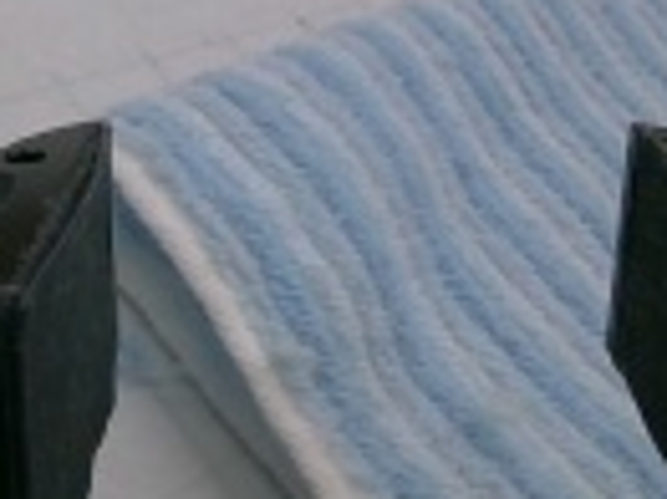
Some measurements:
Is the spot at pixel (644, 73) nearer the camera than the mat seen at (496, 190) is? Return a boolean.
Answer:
false
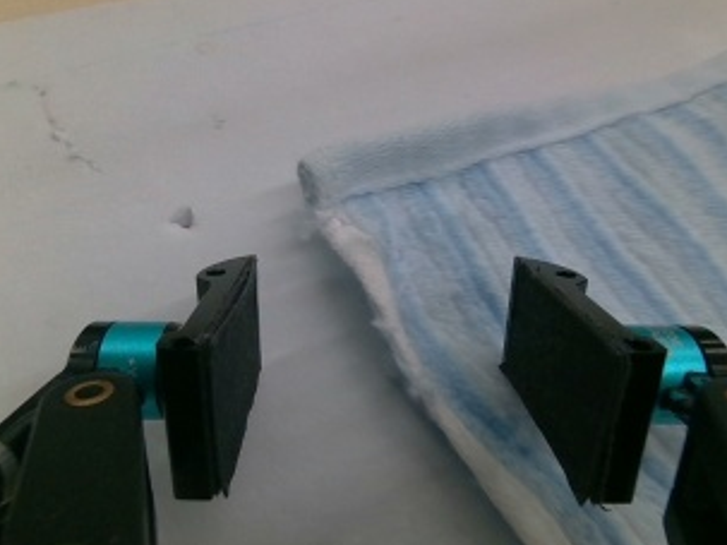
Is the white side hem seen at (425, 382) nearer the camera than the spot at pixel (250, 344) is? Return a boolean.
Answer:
false
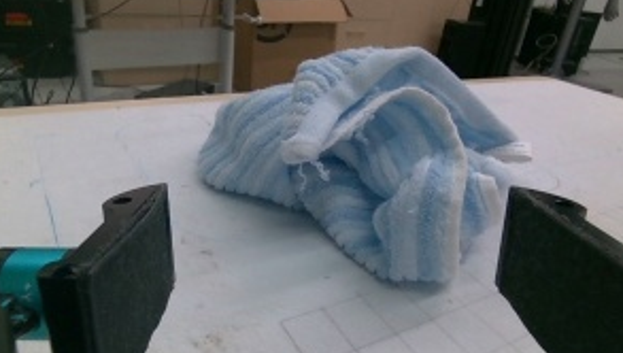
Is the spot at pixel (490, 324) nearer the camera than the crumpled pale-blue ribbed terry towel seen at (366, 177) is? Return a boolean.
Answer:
true
